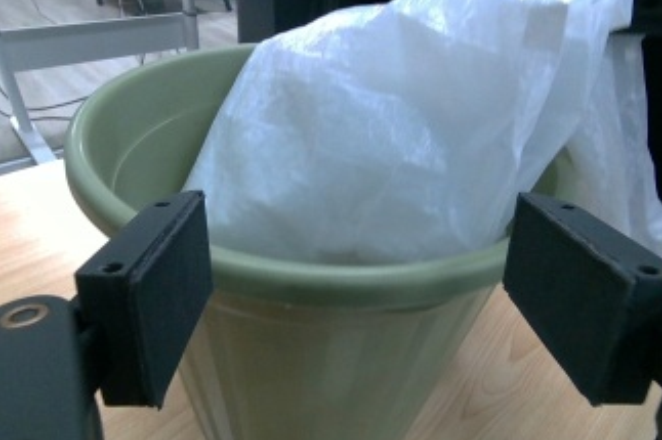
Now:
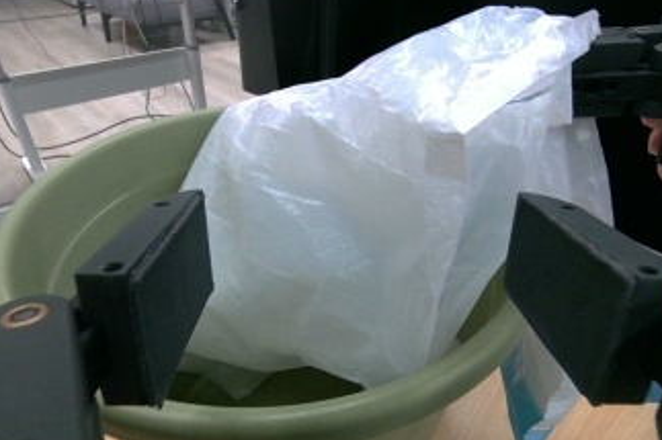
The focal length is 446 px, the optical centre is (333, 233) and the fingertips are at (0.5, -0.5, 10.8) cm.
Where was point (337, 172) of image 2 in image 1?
[420, 63]
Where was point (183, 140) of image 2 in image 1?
[218, 71]
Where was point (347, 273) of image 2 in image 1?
[421, 159]
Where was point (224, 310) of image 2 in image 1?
[285, 208]
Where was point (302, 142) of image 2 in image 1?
[386, 37]
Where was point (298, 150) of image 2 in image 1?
[381, 45]
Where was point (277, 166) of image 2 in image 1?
[357, 63]
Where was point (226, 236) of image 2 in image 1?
[286, 140]
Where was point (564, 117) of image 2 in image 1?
[624, 20]
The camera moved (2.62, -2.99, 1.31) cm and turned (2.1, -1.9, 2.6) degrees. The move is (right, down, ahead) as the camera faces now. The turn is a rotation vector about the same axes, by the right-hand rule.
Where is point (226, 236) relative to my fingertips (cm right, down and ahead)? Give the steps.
Same point in image 1: (286, 140)
Lens distortion: small
Without the rotation = (286, 140) rotated by (-2.1, 1.9, -2.6) degrees = (297, 159)
Parallax in y = 159 - 236 = -77 px
Pixels from centre = 159 - 233 = -74 px
Depth = (focal length * move down - pixels from centre * move ahead) / parallax = (446 * (-2.99) - (-74) * 1.31) / (-77) = (-1333.54 - (-96.94)) / (-77) = -1236.6 / (-77) = 16.1 cm
Right of the camera = (x - centre x) * depth / focal length = (226 - 333) * 16.1 / 446 = -3.9 cm
Down from the camera = (y - centre y) * depth / focal length = (236 - 233) * 16.1 / 446 = 0.1 cm
From the fingertips = (right, down, depth) - fingertips = (-3.9, 0.1, 16.1) - (0.5, -0.5, 10.8) = (-4.4, 0.6, 5.3) cm
Between the fingers? no
